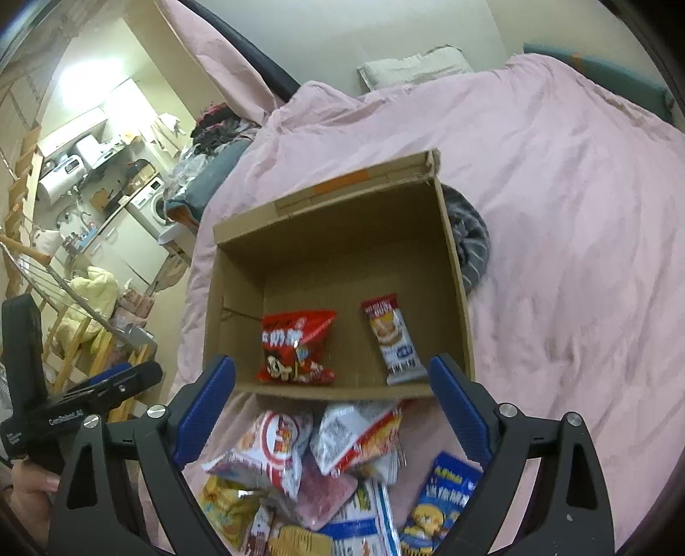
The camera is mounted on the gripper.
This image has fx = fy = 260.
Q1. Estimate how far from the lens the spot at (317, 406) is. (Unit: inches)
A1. 11.0

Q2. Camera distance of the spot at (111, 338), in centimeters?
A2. 117.3

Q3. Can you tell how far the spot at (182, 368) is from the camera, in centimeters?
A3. 43.0

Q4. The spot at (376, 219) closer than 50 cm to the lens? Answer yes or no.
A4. yes

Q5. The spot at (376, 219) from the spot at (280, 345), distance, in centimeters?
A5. 17.5

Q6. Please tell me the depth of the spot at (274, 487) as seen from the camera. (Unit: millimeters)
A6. 175

